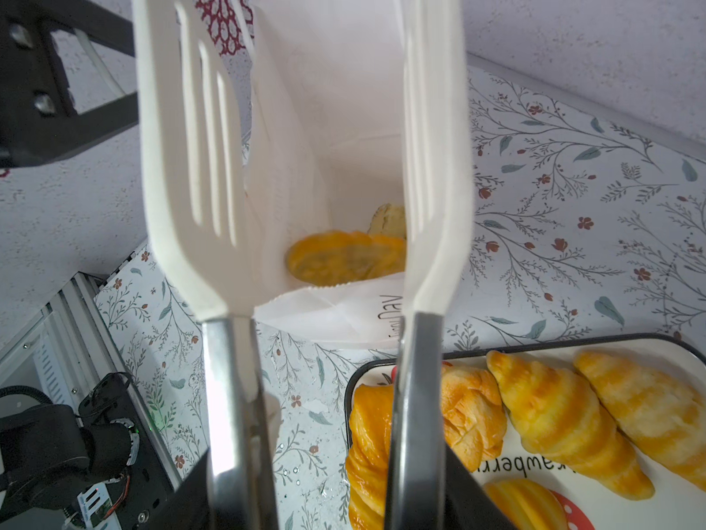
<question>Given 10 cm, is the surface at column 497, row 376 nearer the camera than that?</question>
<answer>no</answer>
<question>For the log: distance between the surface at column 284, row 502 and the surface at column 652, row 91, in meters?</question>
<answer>approx. 0.658 m</answer>
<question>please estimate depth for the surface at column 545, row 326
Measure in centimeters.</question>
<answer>approx. 35.6 cm</answer>
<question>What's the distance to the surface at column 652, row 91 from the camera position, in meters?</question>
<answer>approx. 0.407 m</answer>
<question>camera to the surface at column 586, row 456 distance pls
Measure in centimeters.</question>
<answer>approx. 27.8 cm</answer>
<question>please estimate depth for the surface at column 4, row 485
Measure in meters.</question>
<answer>approx. 0.237 m</answer>
